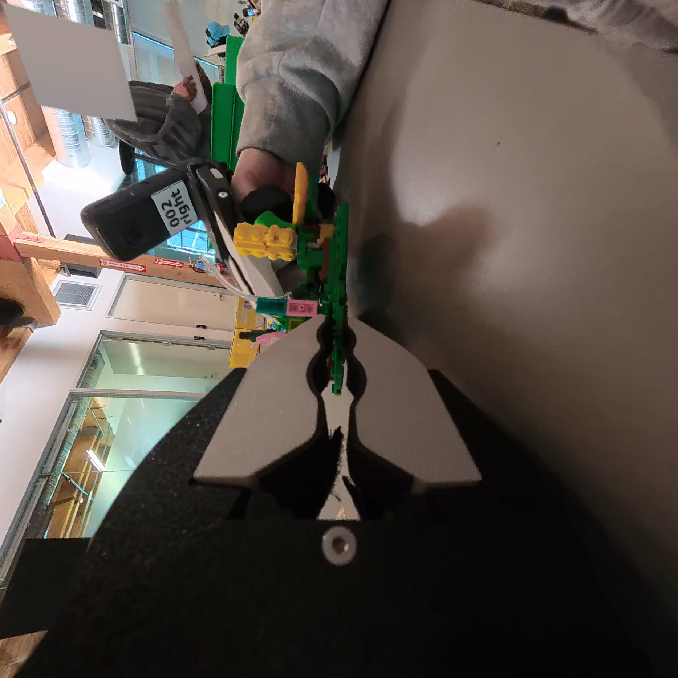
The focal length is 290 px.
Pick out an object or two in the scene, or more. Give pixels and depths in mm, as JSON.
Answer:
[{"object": "table", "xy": [516, 182], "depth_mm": 96}]

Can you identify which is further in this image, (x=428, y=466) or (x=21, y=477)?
(x=21, y=477)

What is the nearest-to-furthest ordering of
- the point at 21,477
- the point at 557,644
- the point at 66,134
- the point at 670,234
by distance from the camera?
the point at 557,644
the point at 670,234
the point at 21,477
the point at 66,134

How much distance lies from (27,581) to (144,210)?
64.62 inches

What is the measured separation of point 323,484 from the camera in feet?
0.61

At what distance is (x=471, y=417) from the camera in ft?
0.26

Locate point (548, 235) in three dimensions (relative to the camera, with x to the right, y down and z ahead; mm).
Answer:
(60, -29, 84)

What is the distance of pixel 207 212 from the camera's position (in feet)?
0.74

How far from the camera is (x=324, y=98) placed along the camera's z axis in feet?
0.76

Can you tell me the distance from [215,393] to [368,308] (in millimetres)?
119

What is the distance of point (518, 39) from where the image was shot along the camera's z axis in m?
0.10

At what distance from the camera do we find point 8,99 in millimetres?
3404

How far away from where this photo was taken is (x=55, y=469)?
10.198 ft

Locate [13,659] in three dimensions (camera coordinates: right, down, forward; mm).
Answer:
(-2764, 2727, 2421)

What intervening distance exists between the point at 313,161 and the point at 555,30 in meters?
0.20

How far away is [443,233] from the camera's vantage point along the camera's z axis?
4.99 inches

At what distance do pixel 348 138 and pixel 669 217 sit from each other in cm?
25.3

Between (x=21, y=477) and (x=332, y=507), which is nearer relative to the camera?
(x=332, y=507)
